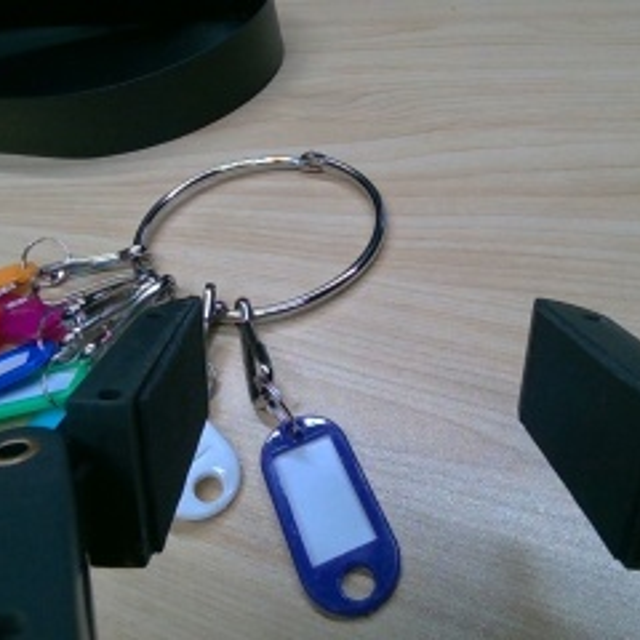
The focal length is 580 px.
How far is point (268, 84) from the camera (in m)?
0.280
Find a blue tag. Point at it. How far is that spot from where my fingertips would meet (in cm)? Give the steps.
Where the fingertips would meet: at (364, 353), depth ≈ 11.2 cm
Blue tag: at (342, 540), depth ≈ 12.2 cm
Ahead = object depth - fingertip depth = 12.2 - 11.2 = 1.0 cm
Right of the fingertips ≈ -0.4 cm
Down from the fingertips ≈ 4.0 cm
Total distance = sqrt(ahead^2 + right^2 + down^2) = sqrt(1.0^2 + (-0.4)^2 + 4.0^2) = 4.1 cm
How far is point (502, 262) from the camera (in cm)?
17.4
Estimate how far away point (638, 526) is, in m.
0.071
